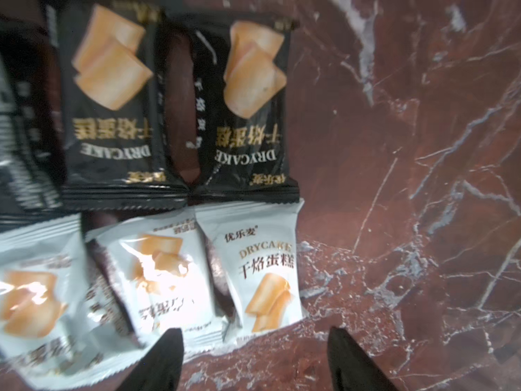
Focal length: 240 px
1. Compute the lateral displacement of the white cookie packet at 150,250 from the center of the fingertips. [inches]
To be in line with the white cookie packet at 150,250, the fingertips should slide 2.0 in to the left.
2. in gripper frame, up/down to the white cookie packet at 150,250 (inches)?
To bring the jaws onto the white cookie packet at 150,250 vertically in the wrist view, the gripper should travel 0.8 in up.
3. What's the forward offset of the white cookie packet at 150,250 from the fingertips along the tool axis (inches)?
The fingertips would come level with the white cookie packet at 150,250 after a forward move of 1.1 in.
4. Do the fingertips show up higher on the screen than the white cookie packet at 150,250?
No.
